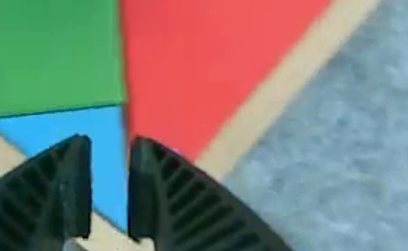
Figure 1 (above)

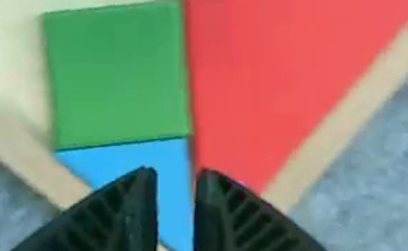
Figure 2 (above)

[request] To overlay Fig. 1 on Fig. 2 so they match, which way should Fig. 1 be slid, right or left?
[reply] Right.
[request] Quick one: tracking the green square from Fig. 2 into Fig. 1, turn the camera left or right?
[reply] Left.
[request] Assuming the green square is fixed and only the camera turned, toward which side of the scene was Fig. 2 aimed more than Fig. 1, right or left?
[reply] Left.
